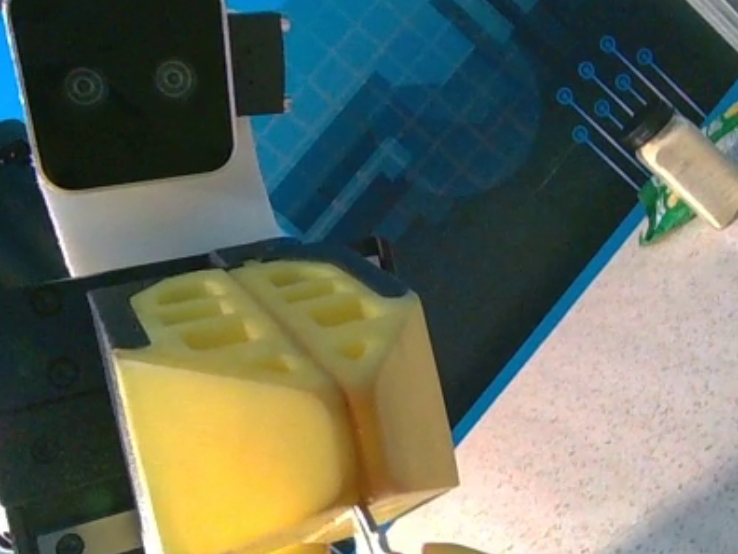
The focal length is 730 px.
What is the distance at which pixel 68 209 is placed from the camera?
0.504 feet

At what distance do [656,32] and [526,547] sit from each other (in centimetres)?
58.1

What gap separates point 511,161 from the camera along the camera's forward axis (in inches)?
30.49

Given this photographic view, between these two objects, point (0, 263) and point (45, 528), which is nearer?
point (45, 528)

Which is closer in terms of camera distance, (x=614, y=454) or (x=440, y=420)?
(x=440, y=420)

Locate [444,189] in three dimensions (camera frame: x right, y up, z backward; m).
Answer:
(0.078, 0.090, -0.765)

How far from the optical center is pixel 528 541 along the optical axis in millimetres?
478

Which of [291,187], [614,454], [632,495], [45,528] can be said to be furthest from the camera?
[291,187]

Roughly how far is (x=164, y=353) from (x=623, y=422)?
44.3 centimetres

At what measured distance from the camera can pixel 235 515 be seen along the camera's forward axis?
95 mm

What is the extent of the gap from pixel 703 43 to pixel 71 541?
0.84 m

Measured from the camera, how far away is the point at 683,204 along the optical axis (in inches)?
24.49

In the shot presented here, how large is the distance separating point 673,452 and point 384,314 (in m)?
0.37

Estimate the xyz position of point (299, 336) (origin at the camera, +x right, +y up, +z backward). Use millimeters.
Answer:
(-10, -9, -108)

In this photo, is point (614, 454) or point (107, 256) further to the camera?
point (614, 454)

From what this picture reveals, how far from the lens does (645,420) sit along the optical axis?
1.540 ft

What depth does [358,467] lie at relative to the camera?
0.09 m

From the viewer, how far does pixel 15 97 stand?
0.69 m

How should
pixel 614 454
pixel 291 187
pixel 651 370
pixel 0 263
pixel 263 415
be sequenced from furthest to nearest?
1. pixel 291 187
2. pixel 651 370
3. pixel 614 454
4. pixel 0 263
5. pixel 263 415

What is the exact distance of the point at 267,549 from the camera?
98 millimetres

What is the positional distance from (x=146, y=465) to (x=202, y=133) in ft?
0.27

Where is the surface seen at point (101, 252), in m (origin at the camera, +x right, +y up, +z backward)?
(-0.058, 0.005, -0.159)

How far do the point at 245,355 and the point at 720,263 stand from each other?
0.51 m
